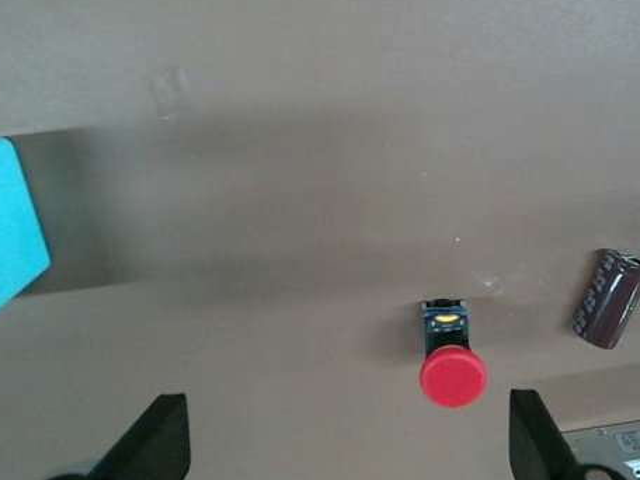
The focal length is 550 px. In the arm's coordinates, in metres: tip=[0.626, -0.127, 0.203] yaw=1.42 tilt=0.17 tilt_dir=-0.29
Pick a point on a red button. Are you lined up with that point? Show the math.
Red button: at (454, 376)
Going straight down, the gripper lands at: (377, 212)
Error right in the image ≈ 0.045 m
Error up in the image ≈ -0.077 m
Image right, in the arm's axes = (cos(yaw), sin(yaw)) = (cos(1.42), sin(1.42)) = (0.150, 0.989)
Image up, in the arm's axes = (-sin(yaw), cos(yaw)) = (-0.989, 0.150)
Move = error right × image right + error up × image up = 0.045 × (0.150, 0.989) + (-0.077) × (-0.989, 0.150) = (0.083, 0.033) m
New position = tip + move = (0.626, -0.127) + (0.083, 0.033) = (0.709, -0.094) m
Distance to move = √(0.083² + 0.033²) = 0.089 m
Lined up (within 0.02 m)? 0.089 ≥ 0.02, so no
